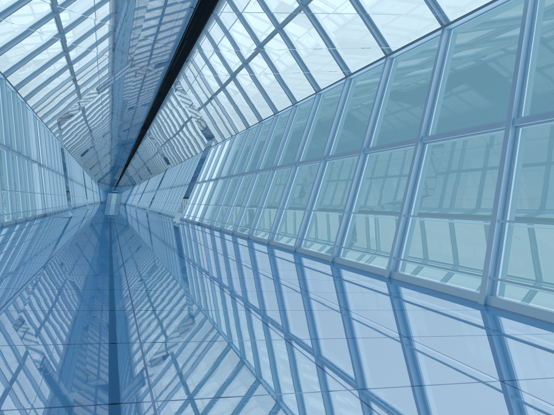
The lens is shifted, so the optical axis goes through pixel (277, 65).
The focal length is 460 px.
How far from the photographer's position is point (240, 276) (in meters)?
6.15

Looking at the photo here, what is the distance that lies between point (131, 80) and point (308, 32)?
5304mm

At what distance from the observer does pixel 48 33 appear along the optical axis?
30.9 feet

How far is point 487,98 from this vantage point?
48.4m

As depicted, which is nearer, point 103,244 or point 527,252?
point 103,244

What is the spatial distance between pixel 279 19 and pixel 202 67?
2.96 m

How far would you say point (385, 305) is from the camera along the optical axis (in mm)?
4855

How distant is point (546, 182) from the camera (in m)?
47.3

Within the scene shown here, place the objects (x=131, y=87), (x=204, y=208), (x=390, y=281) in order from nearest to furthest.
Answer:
(x=390, y=281) → (x=131, y=87) → (x=204, y=208)

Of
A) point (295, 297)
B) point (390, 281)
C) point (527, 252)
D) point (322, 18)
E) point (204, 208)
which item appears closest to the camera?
point (295, 297)

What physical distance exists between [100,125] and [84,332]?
1750 cm

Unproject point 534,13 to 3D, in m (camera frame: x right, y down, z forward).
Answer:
(3.85, -0.77, 6.85)

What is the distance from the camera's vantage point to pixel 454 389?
2532 mm

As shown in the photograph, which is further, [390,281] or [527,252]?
[527,252]

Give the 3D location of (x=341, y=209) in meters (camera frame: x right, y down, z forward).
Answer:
(4.71, 10.55, 33.40)

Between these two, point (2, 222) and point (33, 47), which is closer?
point (33, 47)

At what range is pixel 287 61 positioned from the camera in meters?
10.0

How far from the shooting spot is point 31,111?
20495 mm

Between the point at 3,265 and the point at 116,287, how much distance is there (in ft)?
6.74

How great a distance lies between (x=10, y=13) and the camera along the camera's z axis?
886cm

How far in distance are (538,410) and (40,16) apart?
349 inches

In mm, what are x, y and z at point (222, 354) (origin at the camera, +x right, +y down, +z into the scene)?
(-342, 1809, 2856)

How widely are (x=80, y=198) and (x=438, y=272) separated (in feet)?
102
